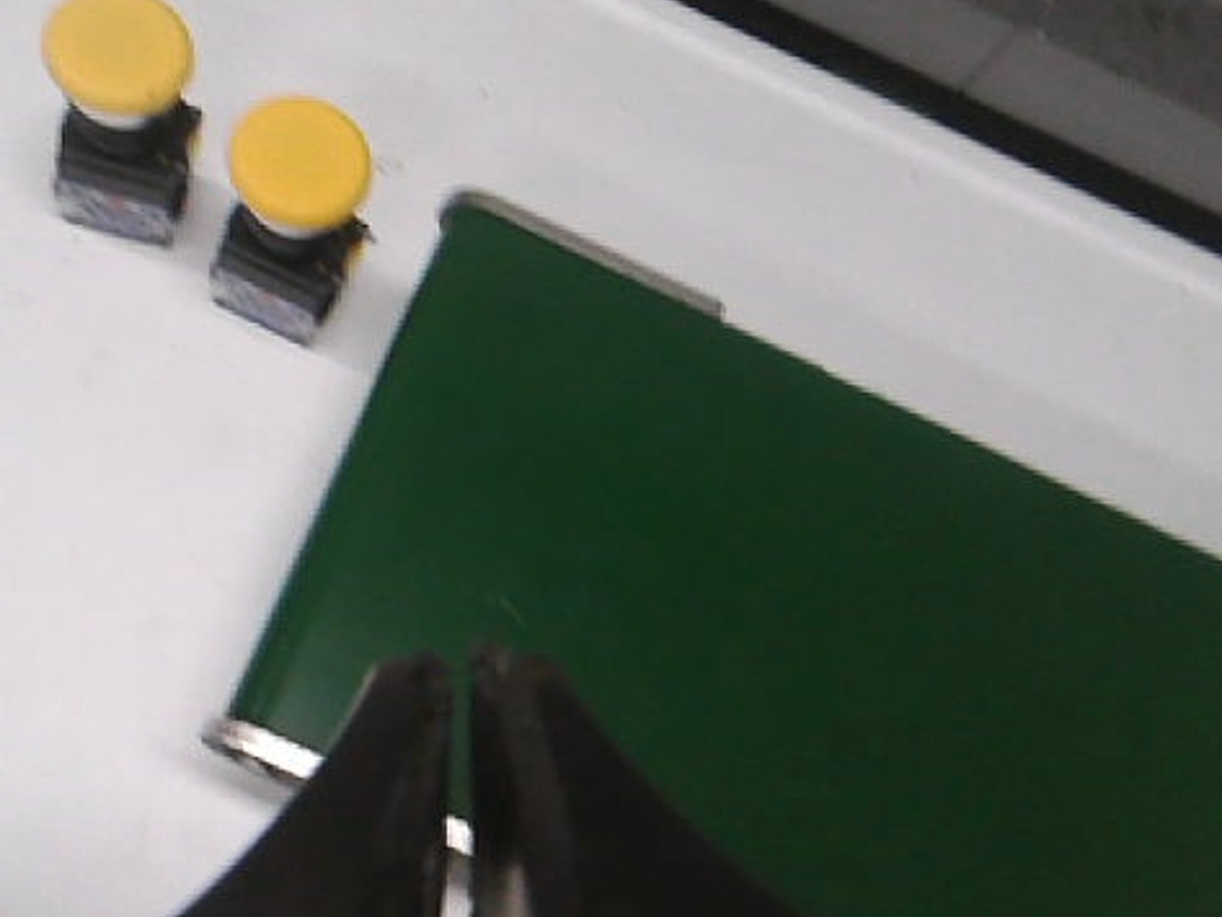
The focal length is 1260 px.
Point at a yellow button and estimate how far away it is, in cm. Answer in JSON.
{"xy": [120, 50], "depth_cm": 33.1}
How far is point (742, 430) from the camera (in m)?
0.347
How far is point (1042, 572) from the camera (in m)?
0.351
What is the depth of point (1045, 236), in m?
0.479
